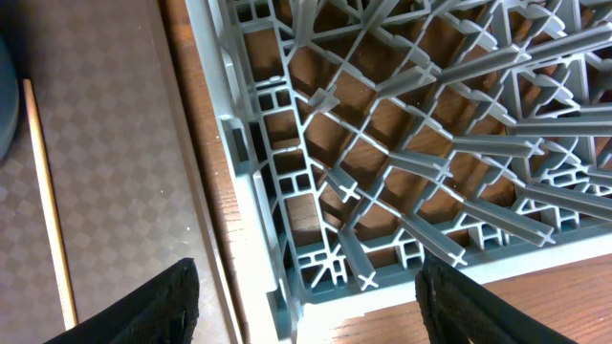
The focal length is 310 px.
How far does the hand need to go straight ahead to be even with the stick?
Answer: 139 millimeters
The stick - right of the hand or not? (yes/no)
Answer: No
